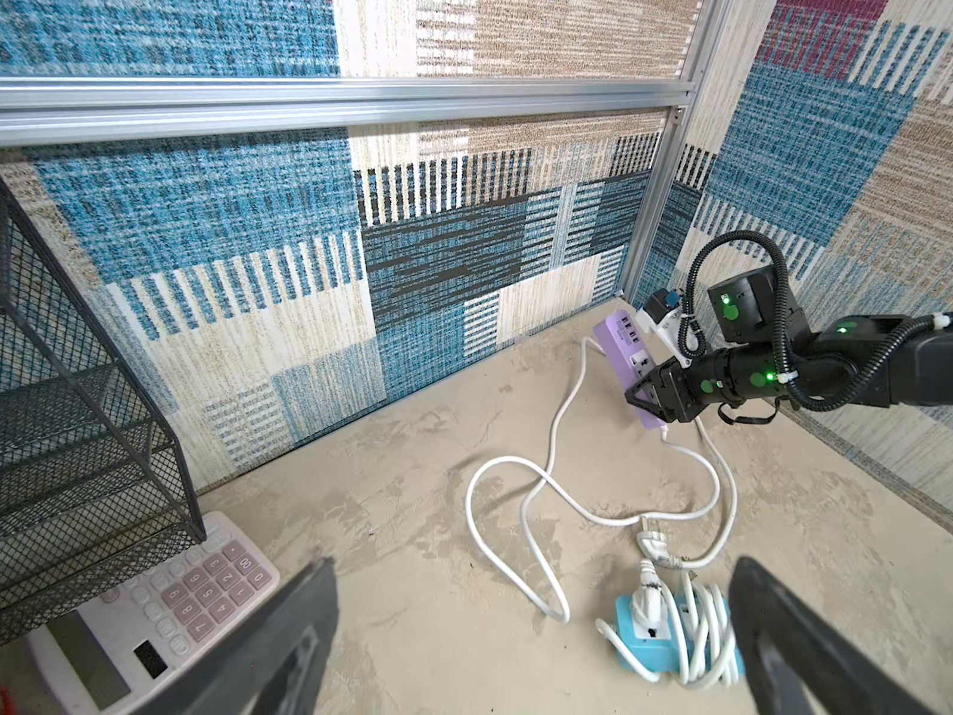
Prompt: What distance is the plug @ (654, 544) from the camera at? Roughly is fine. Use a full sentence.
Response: The range from the camera to the plug @ (654, 544) is 47 centimetres.

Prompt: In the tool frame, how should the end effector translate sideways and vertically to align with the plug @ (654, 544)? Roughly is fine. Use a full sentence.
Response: The sideways and vertical offset from the gripper's axis to the plug @ (654, 544) is 14 centimetres right and 31 centimetres down.

